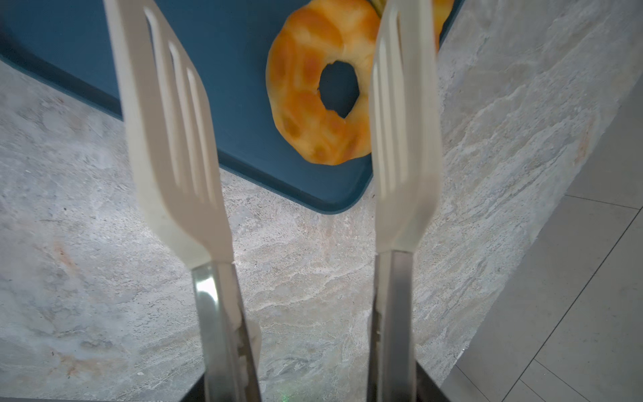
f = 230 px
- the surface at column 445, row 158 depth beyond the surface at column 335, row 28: 87 millimeters
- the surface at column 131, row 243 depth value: 183 millimeters
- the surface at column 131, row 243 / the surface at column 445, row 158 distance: 306 millimeters
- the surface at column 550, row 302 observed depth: 341 millimeters
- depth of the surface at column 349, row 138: 179 millimeters
